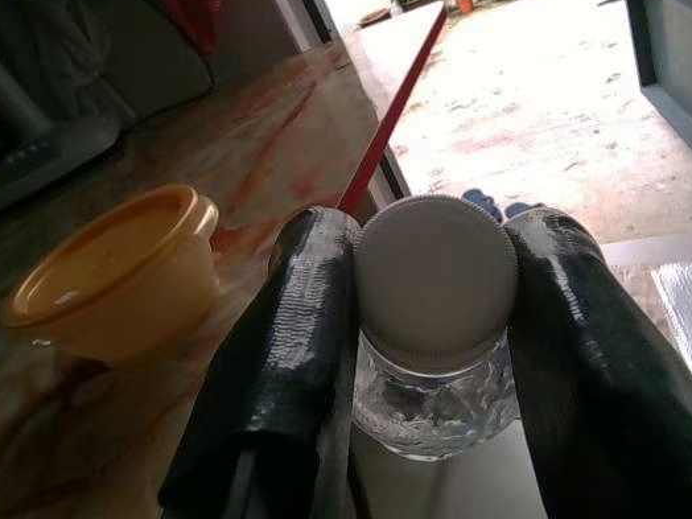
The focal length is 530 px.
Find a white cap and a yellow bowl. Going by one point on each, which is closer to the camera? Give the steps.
White cap: at (436, 262), depth: about 8.6 cm
Yellow bowl: at (128, 284), depth: about 27.6 cm
Compare the depths: 8.6 < 27.6
Closer: white cap
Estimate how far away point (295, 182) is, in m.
0.44
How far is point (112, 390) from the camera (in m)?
0.30
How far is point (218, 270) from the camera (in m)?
0.37
